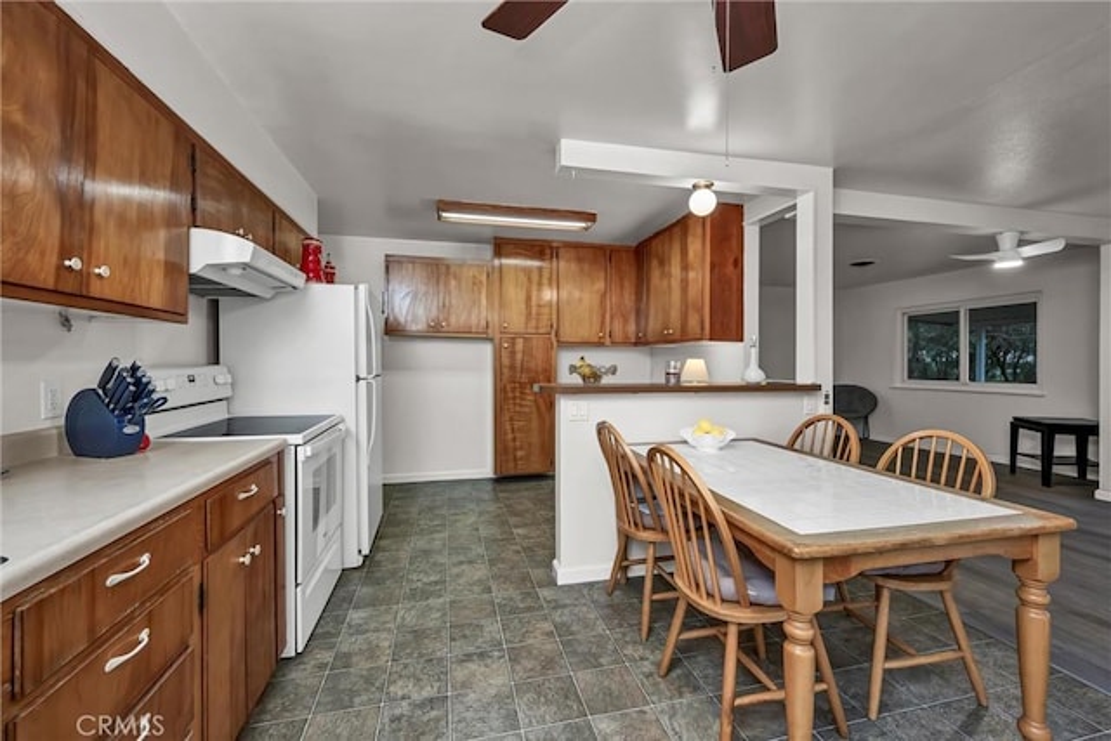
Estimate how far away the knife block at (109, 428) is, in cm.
151.9
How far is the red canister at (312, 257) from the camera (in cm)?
306.4
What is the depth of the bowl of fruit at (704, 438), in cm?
234.0
